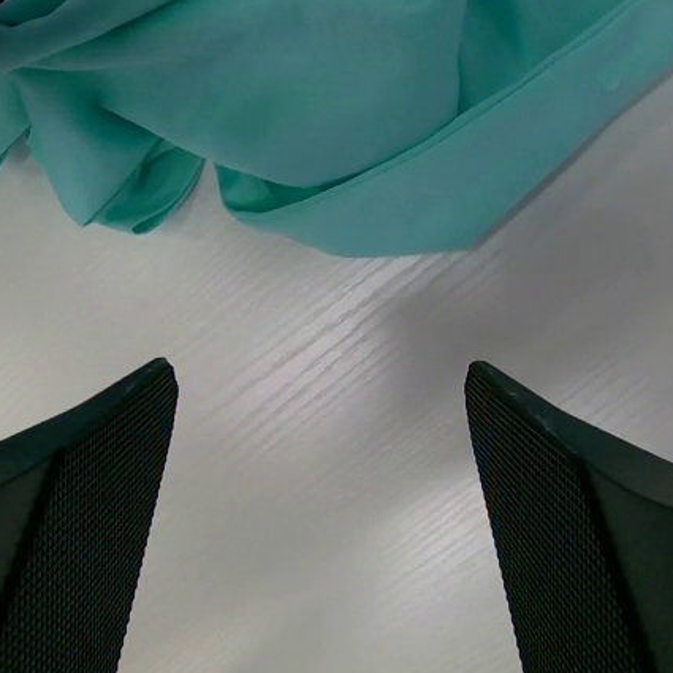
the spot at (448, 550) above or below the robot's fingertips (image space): below
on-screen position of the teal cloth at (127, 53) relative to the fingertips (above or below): above
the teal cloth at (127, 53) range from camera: 0.212 m
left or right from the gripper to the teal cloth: left
